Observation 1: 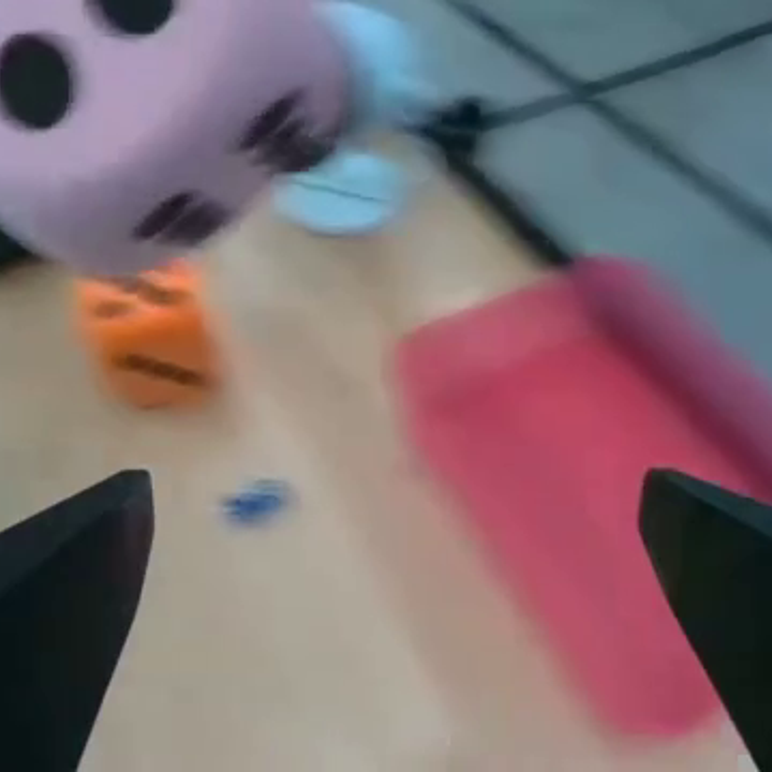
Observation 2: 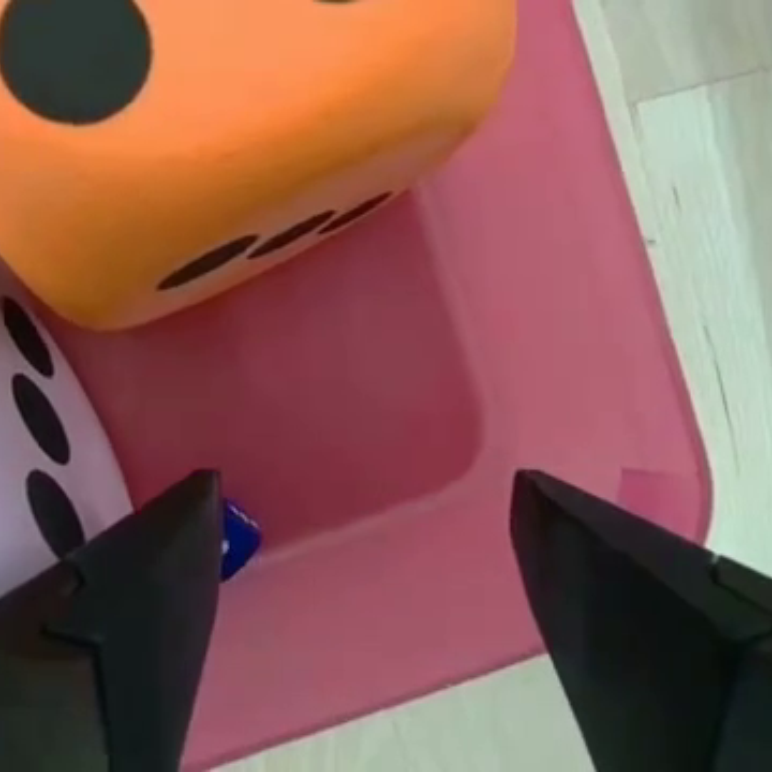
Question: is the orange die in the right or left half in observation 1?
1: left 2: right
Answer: 1

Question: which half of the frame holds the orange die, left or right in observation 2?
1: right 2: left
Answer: 2

